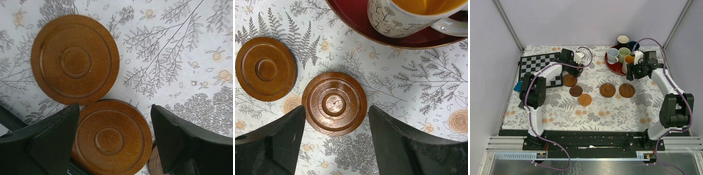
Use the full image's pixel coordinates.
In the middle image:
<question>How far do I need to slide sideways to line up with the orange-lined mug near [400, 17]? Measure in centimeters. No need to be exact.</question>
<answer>6 centimeters right</answer>
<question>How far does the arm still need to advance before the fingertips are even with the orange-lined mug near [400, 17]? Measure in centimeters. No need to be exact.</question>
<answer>6 centimeters</answer>
